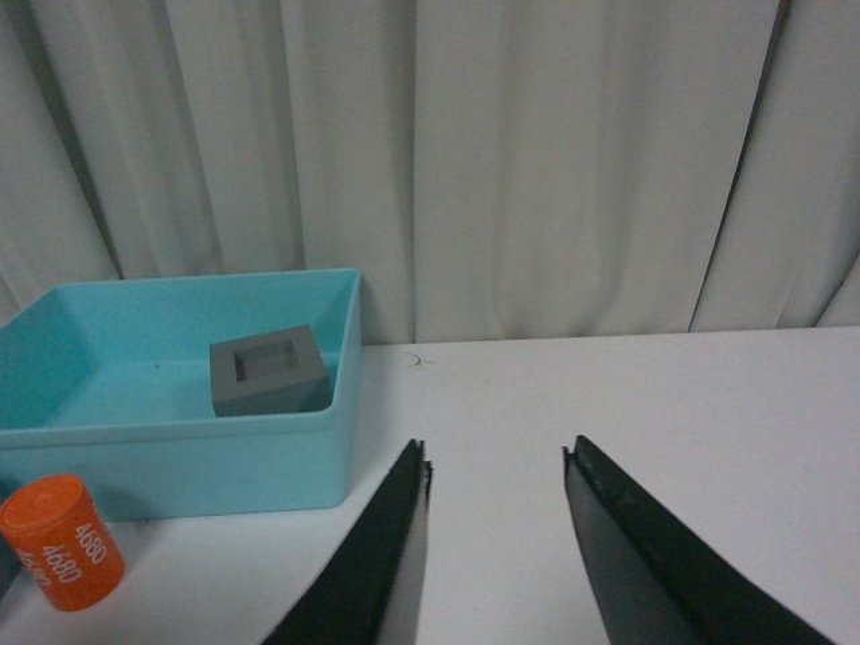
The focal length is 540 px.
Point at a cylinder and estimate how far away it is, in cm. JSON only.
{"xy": [61, 540], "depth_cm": 31.9}
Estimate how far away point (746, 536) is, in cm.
38.9
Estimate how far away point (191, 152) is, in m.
0.502
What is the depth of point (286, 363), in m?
0.459
